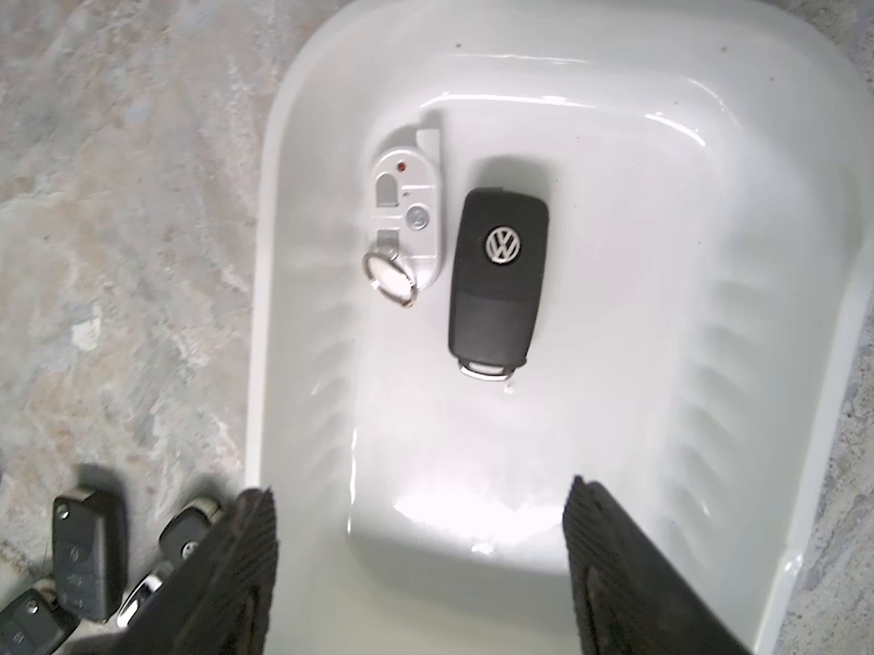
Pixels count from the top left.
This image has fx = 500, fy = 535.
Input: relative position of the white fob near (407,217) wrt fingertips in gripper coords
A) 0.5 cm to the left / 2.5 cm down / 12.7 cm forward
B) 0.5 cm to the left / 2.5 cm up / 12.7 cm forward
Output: B) 0.5 cm to the left / 2.5 cm up / 12.7 cm forward
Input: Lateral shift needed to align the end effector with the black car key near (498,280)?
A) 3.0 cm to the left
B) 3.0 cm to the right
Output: B) 3.0 cm to the right
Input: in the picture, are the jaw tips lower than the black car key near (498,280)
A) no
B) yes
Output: B) yes
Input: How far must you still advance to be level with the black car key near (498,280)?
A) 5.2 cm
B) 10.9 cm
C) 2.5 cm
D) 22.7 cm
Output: B) 10.9 cm
